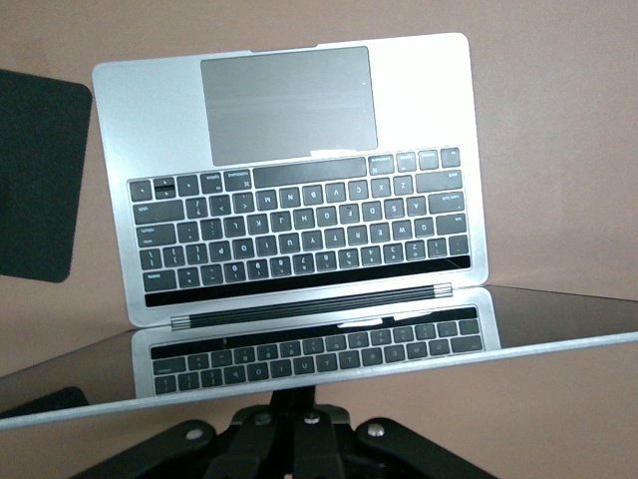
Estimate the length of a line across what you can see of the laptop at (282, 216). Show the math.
Physical size ~ 30.1 cm
Opposite edges: (117, 234), (481, 196)
Apparent size = sqrt((481 - 117)**2 + (234 - 196)**2) = 366 px
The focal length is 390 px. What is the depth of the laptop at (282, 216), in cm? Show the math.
Distance = focal length * physical size / apparent size = 390 * 30.1 / 366 = 32.1 cm
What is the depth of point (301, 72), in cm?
31.0
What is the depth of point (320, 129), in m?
0.313
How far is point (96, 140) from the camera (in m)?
0.309
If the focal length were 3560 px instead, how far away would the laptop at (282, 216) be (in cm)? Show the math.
Distance = focal length * physical size / apparent size = 3560 * 30.1 / 366 = 292.8 cm
